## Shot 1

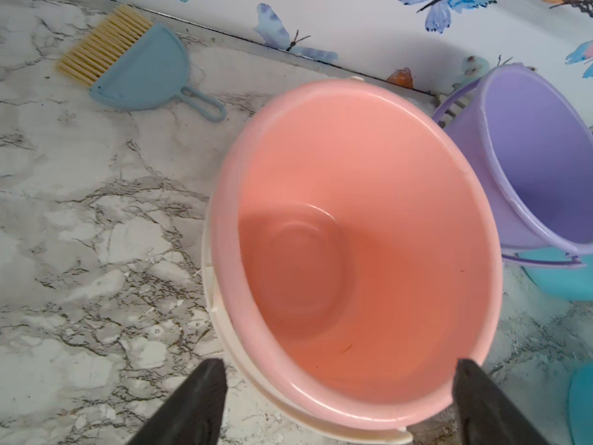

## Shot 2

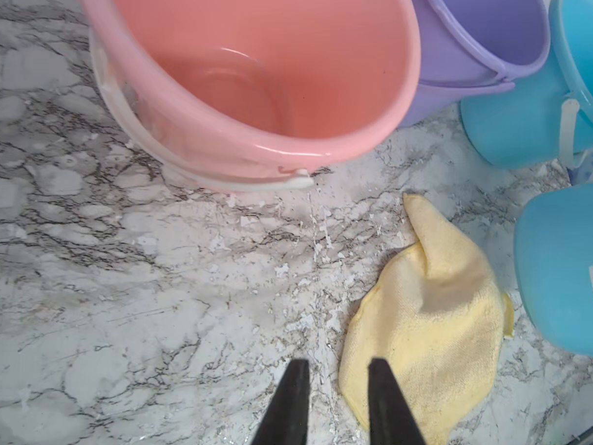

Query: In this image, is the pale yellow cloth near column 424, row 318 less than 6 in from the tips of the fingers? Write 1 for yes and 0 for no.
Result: 0
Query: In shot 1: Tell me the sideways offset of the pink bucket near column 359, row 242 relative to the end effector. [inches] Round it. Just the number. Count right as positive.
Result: +1
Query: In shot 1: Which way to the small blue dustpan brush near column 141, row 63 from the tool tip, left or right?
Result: left
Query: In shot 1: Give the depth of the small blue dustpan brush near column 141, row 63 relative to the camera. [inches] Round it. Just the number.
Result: 15
